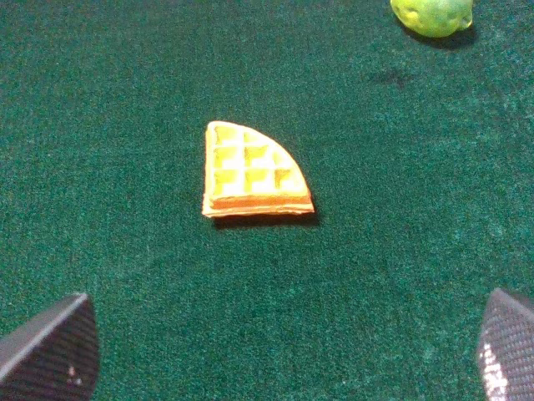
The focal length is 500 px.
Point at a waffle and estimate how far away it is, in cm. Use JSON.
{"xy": [254, 172], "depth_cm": 39.6}
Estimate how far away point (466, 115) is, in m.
0.470
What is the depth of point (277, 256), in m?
0.393
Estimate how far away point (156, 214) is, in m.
0.413
